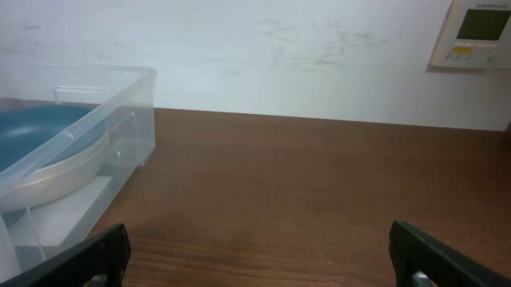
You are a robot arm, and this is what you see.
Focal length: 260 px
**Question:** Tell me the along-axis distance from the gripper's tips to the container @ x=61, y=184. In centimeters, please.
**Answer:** 17.7

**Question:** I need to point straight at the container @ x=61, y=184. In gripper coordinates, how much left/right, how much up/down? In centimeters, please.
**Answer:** left: 22.4, then down: 9.7

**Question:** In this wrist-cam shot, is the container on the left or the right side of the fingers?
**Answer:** left

